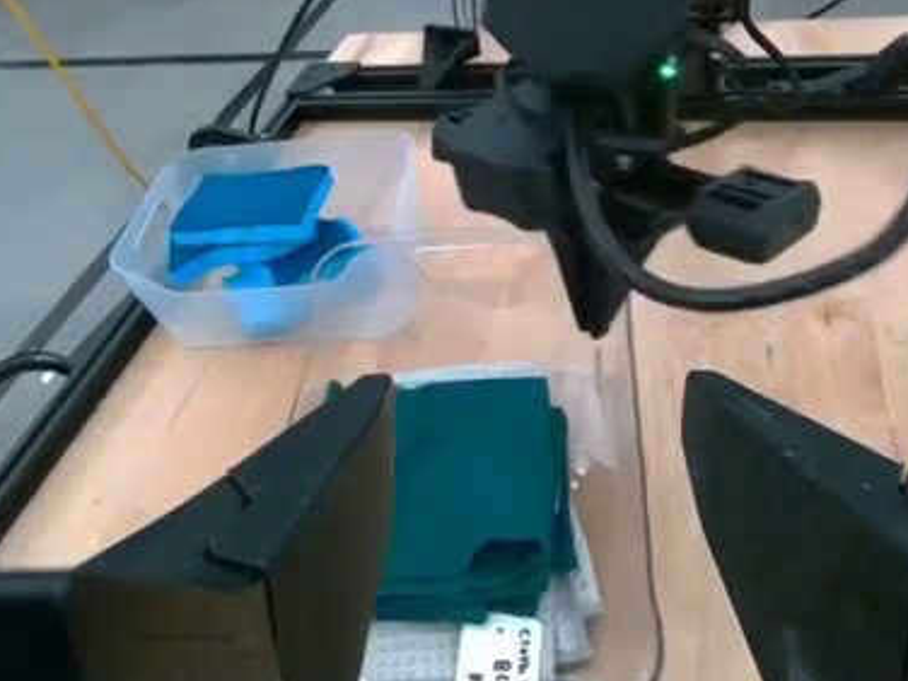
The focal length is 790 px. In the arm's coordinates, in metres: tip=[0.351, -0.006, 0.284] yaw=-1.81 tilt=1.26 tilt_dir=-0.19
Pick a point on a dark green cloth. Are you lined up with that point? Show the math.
Dark green cloth: at (467, 496)
Where the gripper would land if it went straight down: below the picture
Error right in the picture ≈ -0.037 m
Error up in the picture ≈ 0.142 m
Picture right, in the arm's axes = (cos(yaw), sin(yaw)) = (cos(-1.81), sin(-1.81)) = (-0.237, -0.972)
Picture up, in the arm's axes = (-sin(yaw), cos(yaw)) = (0.972, -0.237)
Move = error right × picture right + error up × picture up = -0.037 × (-0.237, -0.972) + 0.142 × (0.972, -0.237) = (0.147, 0.002) m
Goal = tip + move = (0.351, -0.006) + (0.147, 0.002) = (0.498, -0.004) m
Distance to move = √(0.147² + 0.002²) = 0.147 m
Lined up (within 0.02 m)? 0.147 ≥ 0.02, so no
